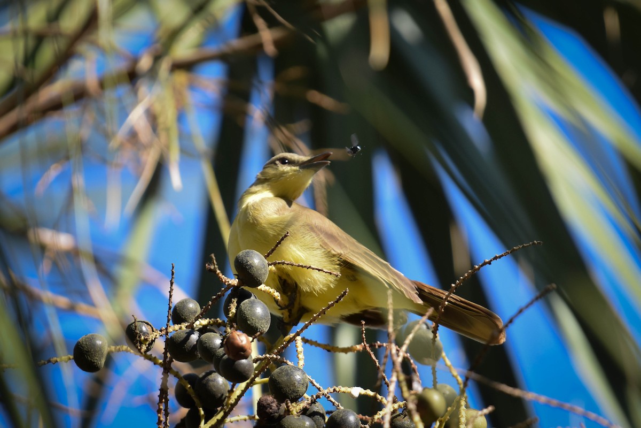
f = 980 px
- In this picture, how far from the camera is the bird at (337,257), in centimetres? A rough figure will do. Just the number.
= 54
